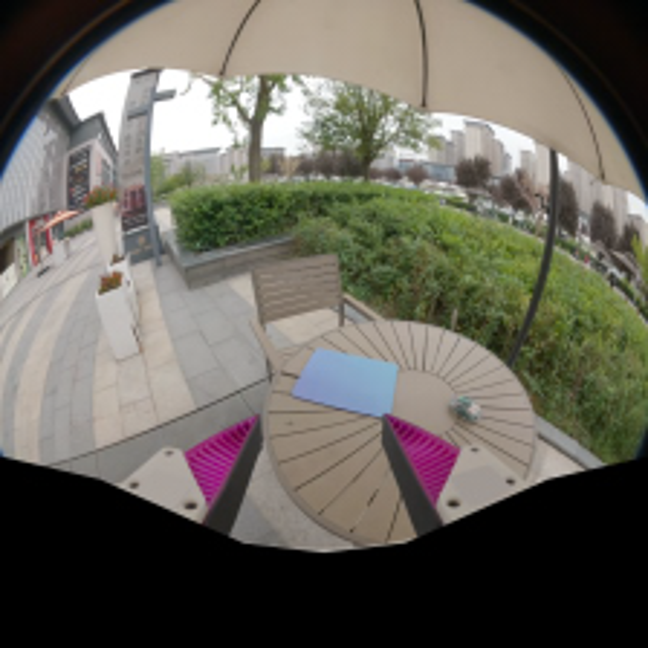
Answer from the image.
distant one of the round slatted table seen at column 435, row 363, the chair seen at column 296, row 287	The chair.
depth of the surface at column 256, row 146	386 centimetres.
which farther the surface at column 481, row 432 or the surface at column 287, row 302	The surface at column 287, row 302.
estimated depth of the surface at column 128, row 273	220 centimetres.
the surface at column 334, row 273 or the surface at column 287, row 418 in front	The surface at column 287, row 418.
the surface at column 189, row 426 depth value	131 centimetres.
